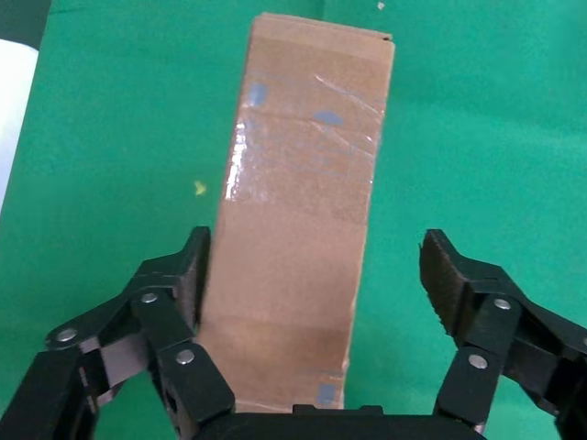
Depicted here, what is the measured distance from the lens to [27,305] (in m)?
0.39

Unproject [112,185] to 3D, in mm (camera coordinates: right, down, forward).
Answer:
(-184, -35, 405)

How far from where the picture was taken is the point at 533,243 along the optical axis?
15.53 inches

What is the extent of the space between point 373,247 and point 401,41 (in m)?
0.22

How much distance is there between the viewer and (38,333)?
0.39m

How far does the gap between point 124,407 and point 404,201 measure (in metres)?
0.34

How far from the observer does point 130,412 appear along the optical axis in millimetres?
387

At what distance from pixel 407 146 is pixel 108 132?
30.7 cm

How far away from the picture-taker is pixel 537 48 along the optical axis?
1.362 feet

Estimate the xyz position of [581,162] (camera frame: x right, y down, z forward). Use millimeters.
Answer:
(292, -58, 401)

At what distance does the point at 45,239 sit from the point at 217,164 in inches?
7.44

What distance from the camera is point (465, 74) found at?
0.41 m

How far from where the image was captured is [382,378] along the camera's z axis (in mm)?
386

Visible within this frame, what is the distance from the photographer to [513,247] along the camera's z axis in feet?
1.29

